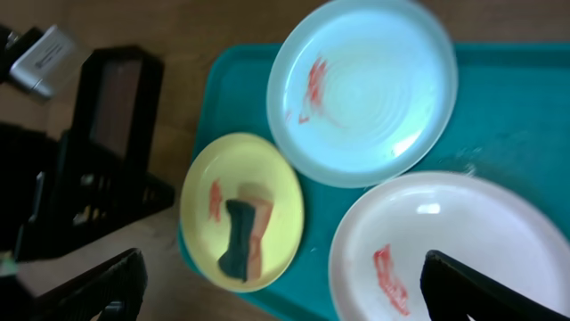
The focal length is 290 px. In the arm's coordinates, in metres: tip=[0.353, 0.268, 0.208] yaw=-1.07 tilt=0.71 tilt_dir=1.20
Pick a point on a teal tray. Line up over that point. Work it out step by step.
Teal tray: pixel (503, 143)
Going straight down, the gripper lands at: (388, 213)
Offset right in the picture ≈ 0.094 m
Offset up in the picture ≈ 0.063 m
Picture right, in the arm's axes = (cos(yaw), sin(yaw)) = (cos(-1.07), sin(-1.07)) = (0.480, -0.877)
Picture up, in the arm's axes = (-sin(yaw), cos(yaw)) = (0.877, 0.480)
Move = offset right × picture right + offset up × picture up = 0.094 × (0.480, -0.877) + 0.063 × (0.877, 0.480) = (0.100, -0.052) m
Target = tip + move = (0.353, 0.268) + (0.100, -0.052) = (0.453, 0.216) m
Distance to move = √(0.100² + (-0.052)²) = 0.113 m
Already lined up (within 0.02 m)? 0.113 ≥ 0.02, so no
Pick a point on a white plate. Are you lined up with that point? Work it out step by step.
White plate: pixel (362, 84)
Going straight down, the gripper lands at: (388, 213)
Offset right in the picture ≈ -0.021 m
Offset up in the picture ≈ 0.130 m
Picture right, in the arm's axes = (cos(yaw), sin(yaw)) = (cos(-1.07), sin(-1.07)) = (0.480, -0.877)
Picture up, in the arm's axes = (-sin(yaw), cos(yaw)) = (0.877, 0.480)
Move = offset right × picture right + offset up × picture up = -0.021 × (0.480, -0.877) + 0.130 × (0.877, 0.480) = (0.104, 0.081) m
Target = tip + move = (0.353, 0.268) + (0.104, 0.081) = (0.457, 0.349) m
Distance to move = √(0.104² + 0.081²) = 0.132 m
Lined up (within 0.02 m)? 0.132 ≥ 0.02, so no
